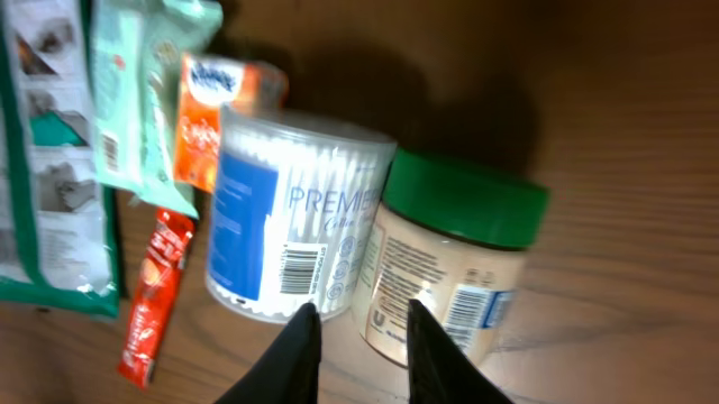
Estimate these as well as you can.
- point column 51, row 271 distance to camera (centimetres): 27.7
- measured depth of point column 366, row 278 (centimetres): 15.7
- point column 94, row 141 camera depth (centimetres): 23.8
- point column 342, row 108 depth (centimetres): 20.2
